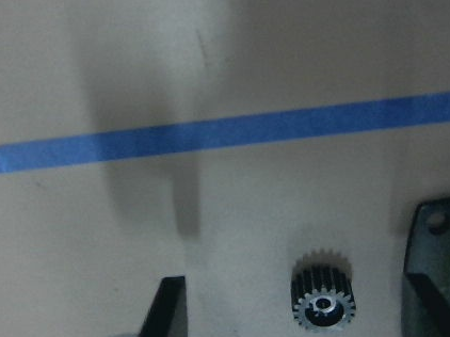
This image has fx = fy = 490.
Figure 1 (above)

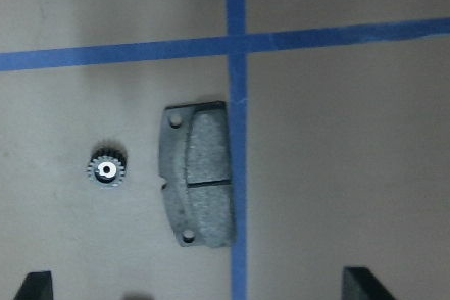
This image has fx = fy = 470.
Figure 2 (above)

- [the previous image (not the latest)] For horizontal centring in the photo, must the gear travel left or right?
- Left.
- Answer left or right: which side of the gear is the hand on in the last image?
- Right.
